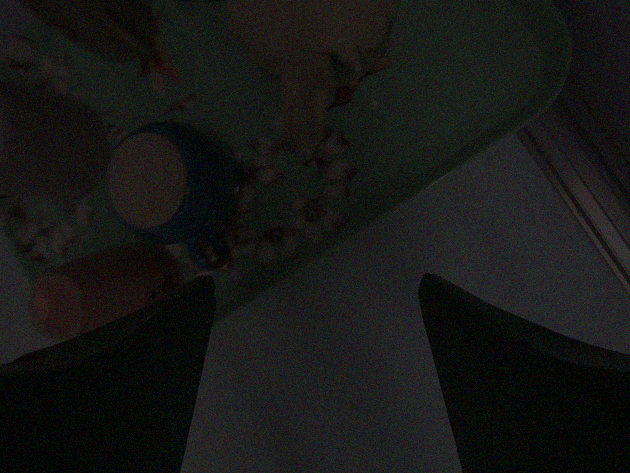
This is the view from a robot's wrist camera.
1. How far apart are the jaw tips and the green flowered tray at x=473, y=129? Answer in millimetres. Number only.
171
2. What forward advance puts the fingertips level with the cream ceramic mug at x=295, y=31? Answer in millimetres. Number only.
127
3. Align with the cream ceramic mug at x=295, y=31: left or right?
left
